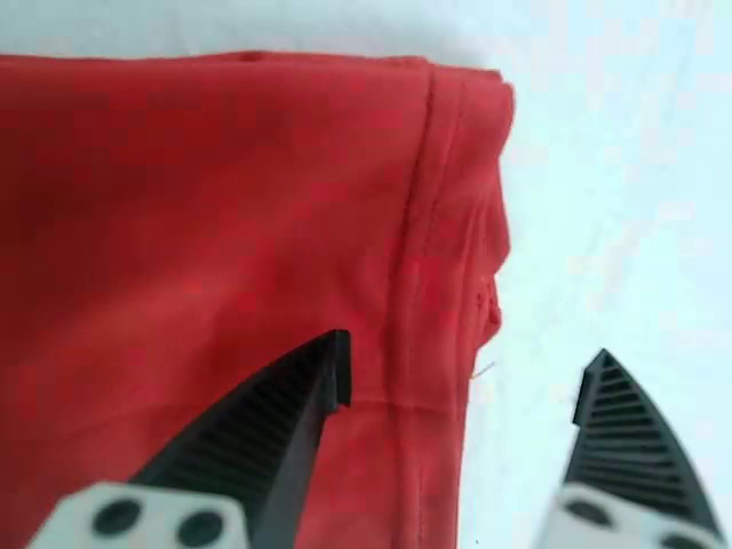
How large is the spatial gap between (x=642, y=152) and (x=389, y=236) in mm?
71

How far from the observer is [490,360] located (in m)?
0.160

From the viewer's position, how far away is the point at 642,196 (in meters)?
0.142

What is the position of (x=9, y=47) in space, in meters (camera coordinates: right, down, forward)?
(-0.095, -0.059, 0.133)

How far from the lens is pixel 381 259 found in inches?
5.47

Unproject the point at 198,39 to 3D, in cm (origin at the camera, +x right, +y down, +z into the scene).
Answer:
(-4.5, -6.0, 13.1)

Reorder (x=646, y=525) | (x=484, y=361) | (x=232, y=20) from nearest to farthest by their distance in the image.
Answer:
(x=646, y=525)
(x=232, y=20)
(x=484, y=361)

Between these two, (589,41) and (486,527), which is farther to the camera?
(486,527)

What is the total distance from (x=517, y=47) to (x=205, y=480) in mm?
120

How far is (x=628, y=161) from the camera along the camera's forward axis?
0.140 meters

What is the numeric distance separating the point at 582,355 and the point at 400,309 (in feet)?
0.200

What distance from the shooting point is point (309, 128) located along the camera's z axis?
0.396 ft

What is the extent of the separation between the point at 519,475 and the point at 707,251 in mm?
92

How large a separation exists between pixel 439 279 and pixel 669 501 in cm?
7.4

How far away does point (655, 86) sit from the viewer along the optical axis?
0.437 ft

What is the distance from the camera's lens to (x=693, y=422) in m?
0.166

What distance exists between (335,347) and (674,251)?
101 millimetres

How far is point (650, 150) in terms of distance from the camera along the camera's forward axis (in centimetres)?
13.9

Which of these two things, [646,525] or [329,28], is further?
[329,28]

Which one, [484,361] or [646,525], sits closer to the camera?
[646,525]

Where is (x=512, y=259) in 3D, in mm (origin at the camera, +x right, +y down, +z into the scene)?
(39, -5, 149)

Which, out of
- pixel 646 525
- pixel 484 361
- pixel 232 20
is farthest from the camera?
pixel 484 361

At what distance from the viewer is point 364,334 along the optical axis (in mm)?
146
